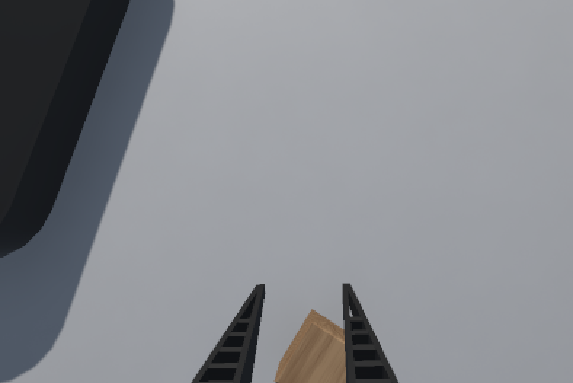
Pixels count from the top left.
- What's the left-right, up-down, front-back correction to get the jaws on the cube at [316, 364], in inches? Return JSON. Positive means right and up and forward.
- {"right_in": 0.1, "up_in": -2.9, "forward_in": 1.4}
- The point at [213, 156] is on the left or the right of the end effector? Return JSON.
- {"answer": "left"}
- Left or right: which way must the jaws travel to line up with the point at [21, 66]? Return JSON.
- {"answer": "left"}
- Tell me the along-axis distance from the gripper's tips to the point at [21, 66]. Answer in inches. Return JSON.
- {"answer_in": 5.6}
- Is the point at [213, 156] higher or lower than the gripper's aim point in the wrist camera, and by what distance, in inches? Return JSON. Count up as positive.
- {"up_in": 0.3}
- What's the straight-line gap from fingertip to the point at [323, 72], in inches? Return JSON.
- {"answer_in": 6.2}
